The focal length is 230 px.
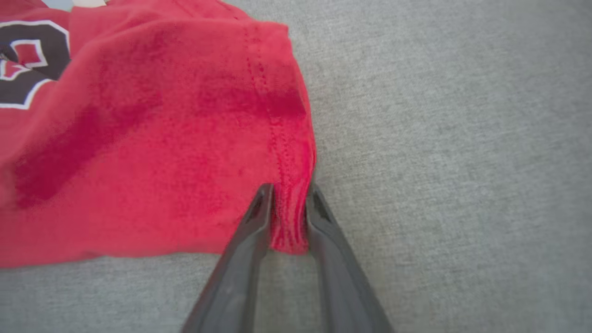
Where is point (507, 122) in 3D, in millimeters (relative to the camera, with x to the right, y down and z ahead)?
(91, -27, 95)

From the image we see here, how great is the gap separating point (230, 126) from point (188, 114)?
2.2 centimetres

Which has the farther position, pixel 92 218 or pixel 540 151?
pixel 92 218

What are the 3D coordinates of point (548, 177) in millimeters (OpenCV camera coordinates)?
(103, -2, 88)

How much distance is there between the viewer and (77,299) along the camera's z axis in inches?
4.24

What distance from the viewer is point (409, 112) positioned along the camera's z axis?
10.2 centimetres

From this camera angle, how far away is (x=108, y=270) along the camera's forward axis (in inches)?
4.35

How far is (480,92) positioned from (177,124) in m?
0.14

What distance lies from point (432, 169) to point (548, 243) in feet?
0.17

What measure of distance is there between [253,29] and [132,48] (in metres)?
0.05

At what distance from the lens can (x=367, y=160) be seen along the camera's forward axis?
100 mm

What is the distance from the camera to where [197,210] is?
0.11m

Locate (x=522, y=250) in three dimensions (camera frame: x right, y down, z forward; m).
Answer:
(0.087, 0.026, 0.083)

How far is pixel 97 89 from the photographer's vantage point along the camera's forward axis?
0.320 ft

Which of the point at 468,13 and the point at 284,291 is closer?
the point at 284,291

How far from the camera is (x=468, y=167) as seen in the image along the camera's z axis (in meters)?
0.09

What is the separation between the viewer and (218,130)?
11.3 cm

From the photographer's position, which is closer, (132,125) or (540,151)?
(540,151)

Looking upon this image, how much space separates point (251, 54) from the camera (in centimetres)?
9.8

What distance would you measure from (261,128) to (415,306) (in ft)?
0.33

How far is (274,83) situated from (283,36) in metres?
0.02
